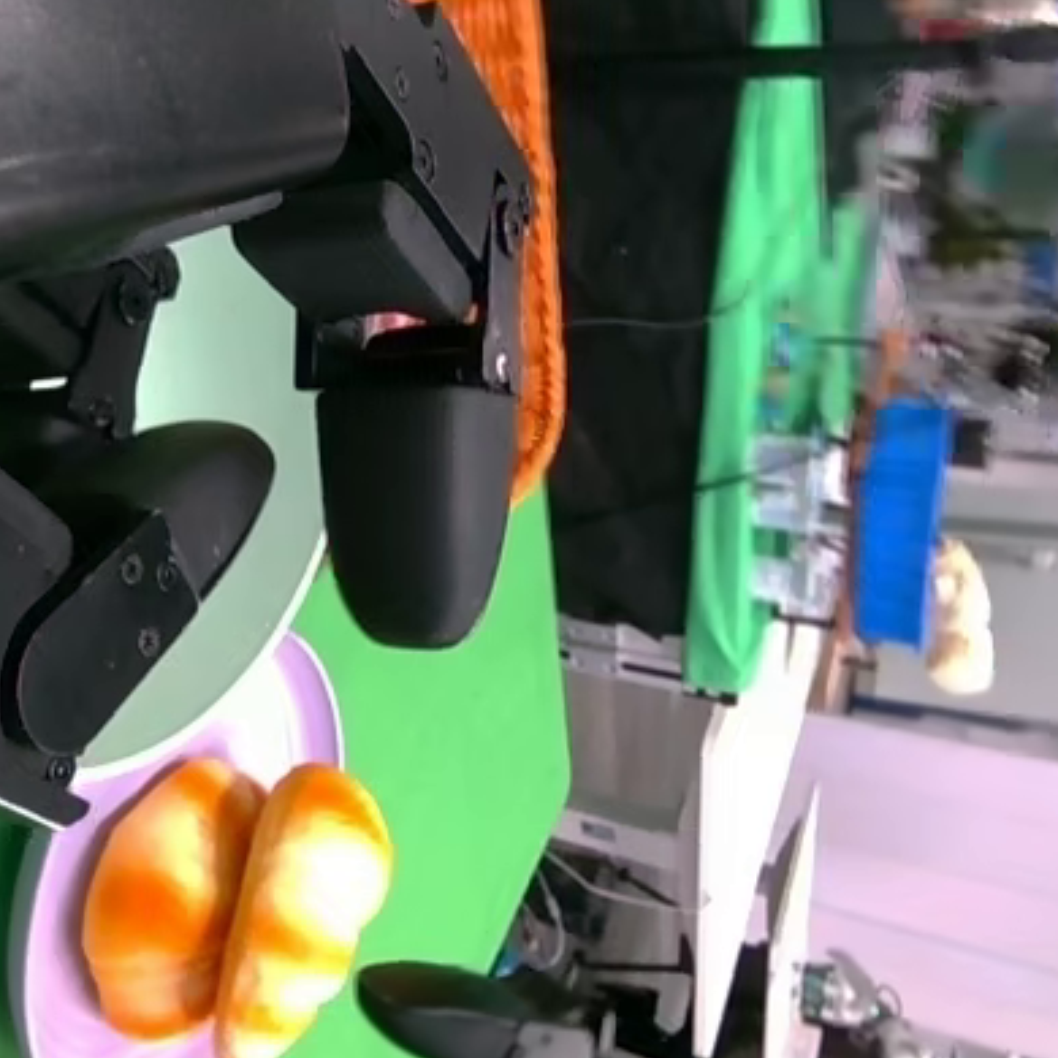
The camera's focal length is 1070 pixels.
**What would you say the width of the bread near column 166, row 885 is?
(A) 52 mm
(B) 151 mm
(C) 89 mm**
(A)

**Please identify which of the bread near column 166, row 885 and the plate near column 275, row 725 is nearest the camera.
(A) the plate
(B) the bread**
(B)

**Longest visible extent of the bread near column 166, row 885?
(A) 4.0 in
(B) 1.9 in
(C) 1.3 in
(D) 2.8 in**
(A)

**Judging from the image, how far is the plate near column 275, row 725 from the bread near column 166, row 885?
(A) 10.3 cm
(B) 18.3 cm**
(A)

